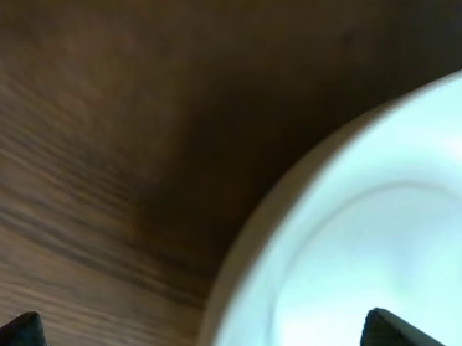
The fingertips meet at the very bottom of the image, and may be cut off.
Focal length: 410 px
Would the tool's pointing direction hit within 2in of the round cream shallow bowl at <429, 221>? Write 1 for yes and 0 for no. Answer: 0
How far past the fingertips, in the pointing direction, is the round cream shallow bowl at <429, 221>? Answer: About 0.074m.
